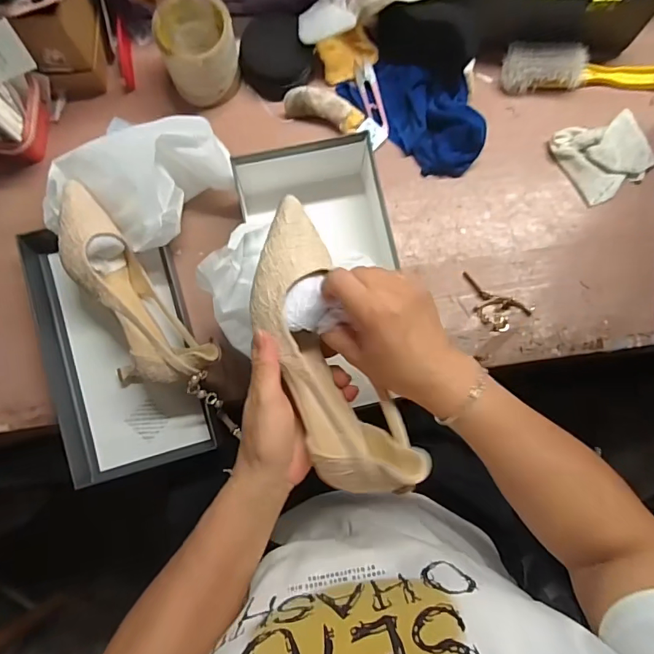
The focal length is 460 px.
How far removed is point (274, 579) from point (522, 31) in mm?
700

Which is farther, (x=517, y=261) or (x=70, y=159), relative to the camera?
(x=517, y=261)

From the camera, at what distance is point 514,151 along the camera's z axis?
0.62 metres

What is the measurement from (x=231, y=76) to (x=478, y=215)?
1.147 ft

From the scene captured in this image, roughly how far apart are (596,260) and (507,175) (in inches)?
6.18

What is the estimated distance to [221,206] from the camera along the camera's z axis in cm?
61.9

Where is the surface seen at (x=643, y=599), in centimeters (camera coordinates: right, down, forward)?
(19.1, 16.4, 26.2)

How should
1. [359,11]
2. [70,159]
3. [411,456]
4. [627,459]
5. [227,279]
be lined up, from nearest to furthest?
[411,456] < [227,279] < [70,159] < [359,11] < [627,459]

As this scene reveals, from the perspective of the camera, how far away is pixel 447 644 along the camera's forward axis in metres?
0.24

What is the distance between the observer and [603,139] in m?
0.59

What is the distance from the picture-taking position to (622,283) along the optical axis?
0.59m

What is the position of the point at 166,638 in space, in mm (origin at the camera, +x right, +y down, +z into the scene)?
(-118, 230, 320)

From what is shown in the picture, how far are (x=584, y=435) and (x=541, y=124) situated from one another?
0.59 metres

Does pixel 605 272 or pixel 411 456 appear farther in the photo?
pixel 605 272

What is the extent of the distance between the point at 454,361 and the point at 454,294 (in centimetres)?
25.3

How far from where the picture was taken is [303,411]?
369 millimetres

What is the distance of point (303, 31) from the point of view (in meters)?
0.59

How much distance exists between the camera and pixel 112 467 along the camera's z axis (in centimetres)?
52.8

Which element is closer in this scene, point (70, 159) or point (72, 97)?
point (70, 159)

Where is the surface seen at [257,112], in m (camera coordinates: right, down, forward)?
(-0.091, -0.278, 0.630)

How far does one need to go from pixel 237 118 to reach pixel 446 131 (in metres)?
0.27

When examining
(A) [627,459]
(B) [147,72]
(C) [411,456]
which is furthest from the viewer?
(A) [627,459]

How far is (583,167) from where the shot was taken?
603mm
